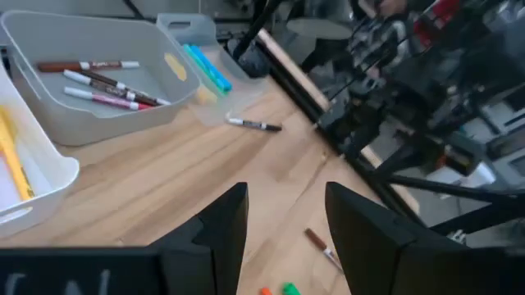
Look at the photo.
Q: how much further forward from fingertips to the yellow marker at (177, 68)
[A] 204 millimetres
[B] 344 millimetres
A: B
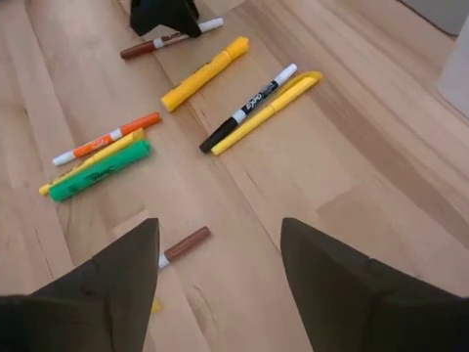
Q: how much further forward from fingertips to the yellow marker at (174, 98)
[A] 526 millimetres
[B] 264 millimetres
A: B
